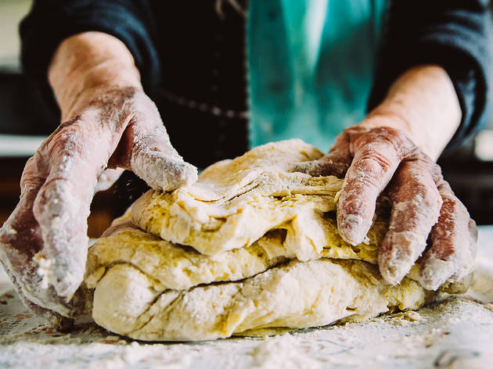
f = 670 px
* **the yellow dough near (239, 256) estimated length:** 0.280 metres
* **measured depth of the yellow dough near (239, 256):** 0.502 metres
